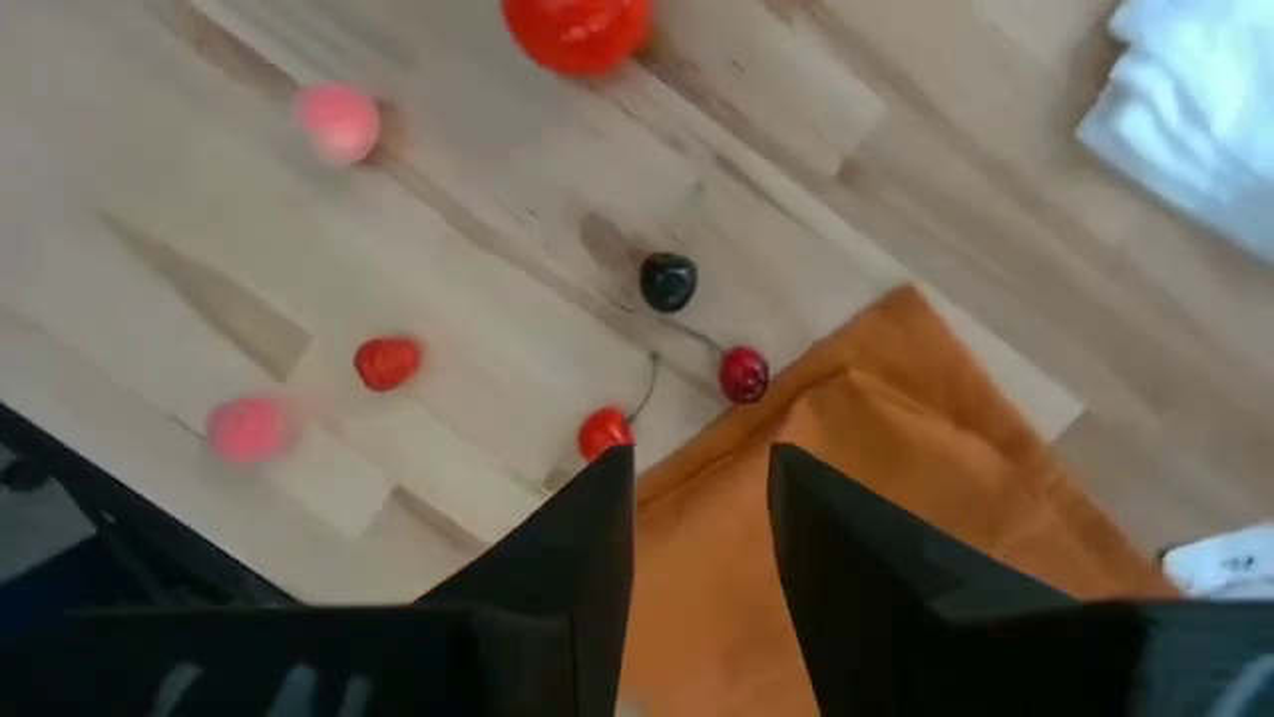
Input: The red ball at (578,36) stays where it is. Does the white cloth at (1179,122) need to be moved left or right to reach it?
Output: left
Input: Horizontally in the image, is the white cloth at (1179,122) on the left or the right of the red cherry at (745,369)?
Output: right
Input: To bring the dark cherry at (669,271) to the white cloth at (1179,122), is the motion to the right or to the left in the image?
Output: right
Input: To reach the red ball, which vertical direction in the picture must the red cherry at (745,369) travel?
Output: up
